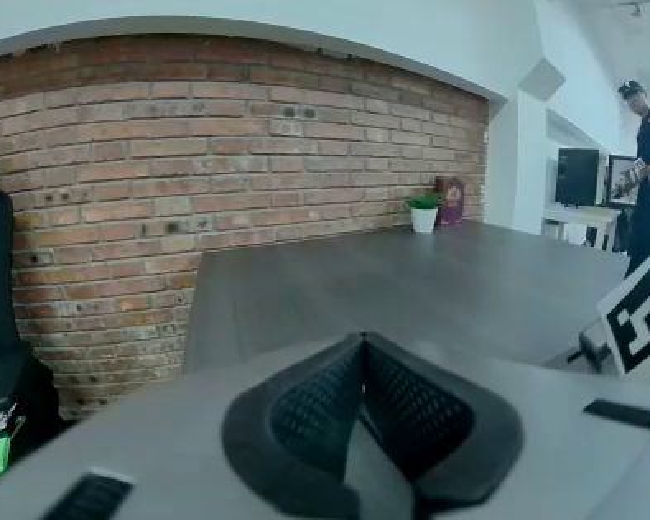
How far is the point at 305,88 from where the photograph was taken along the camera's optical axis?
716 mm

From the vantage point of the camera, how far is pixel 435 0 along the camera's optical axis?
57.8cm

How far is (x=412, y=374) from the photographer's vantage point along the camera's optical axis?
0.261ft

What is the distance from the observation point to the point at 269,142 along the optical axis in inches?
29.28

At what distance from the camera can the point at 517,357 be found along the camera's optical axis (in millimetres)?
295

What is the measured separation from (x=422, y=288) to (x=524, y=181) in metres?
1.10

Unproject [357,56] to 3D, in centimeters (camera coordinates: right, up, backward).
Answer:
(10.7, 75.6, -72.8)

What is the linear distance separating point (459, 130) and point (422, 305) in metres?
1.03

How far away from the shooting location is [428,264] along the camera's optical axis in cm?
64.7

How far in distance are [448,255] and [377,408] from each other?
2.277 feet

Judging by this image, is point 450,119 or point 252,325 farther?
point 450,119

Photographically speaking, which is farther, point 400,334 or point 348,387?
point 400,334

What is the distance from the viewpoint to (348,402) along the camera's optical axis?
0.10 meters

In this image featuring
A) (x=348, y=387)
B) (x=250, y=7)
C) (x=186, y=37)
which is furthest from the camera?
(x=186, y=37)

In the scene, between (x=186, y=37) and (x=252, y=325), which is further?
(x=186, y=37)

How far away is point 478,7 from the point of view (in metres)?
0.63

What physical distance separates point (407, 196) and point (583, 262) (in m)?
0.71

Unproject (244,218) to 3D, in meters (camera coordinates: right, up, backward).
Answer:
(-0.266, 0.132, -0.799)

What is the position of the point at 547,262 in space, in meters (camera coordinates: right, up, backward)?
(0.645, -0.037, -0.571)

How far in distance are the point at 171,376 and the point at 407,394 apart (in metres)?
1.08

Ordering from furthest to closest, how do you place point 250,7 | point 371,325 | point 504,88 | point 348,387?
point 504,88 > point 250,7 > point 371,325 > point 348,387

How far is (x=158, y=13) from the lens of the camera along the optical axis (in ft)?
1.27

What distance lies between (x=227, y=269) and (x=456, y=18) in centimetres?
128.2
